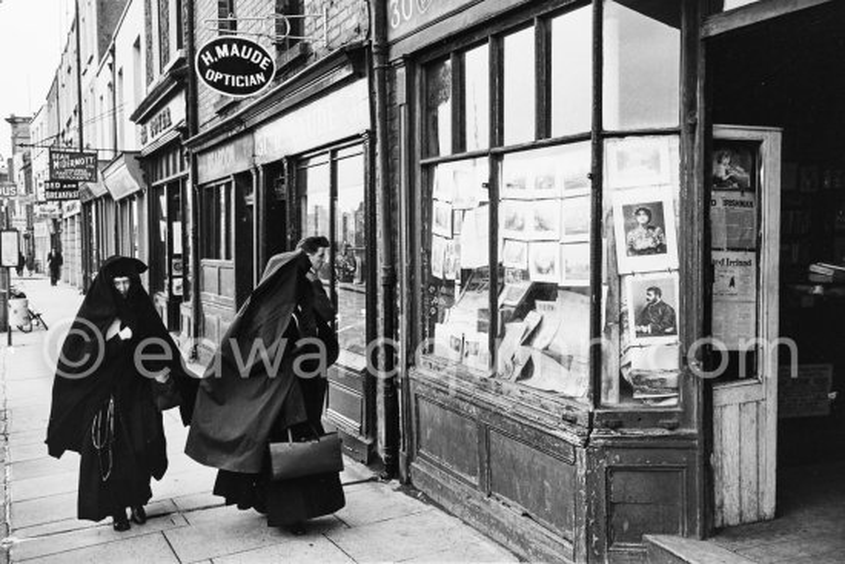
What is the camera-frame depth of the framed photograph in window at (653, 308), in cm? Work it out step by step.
Opposite edges: (650, 273), (650, 342)
True size parallel to the image plane ≈ 37.4 cm
Size in pixels = 342 - 273 = 69 px
Focal length ≈ 810 px
Depth = focal length × true size / size in pixels = 810 × 37.4 / 69 = 439.0 cm
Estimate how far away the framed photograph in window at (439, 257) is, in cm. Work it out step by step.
Opposite edges: (440, 236), (436, 277)
True size parallel to the image plane ≈ 31.2 cm
Size in pixels = √((440 - 436)² + (277 - 236)²) = 41 px
Depth = focal length × true size / size in pixels = 810 × 31.2 / 41 = 616.4 cm
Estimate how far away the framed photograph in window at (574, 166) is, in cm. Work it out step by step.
Opposite edges: (572, 144), (572, 195)
True size parallel to the image plane ≈ 29.6 cm
Size in pixels = 195 - 144 = 51 px
Depth = focal length × true size / size in pixels = 810 × 29.6 / 51 = 470.1 cm
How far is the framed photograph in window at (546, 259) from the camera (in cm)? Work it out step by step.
Opposite edges: (544, 242), (544, 281)
True size parallel to the image plane ≈ 24.3 cm
Size in pixels = 281 - 242 = 39 px
Depth = focal length × true size / size in pixels = 810 × 24.3 / 39 = 504.7 cm
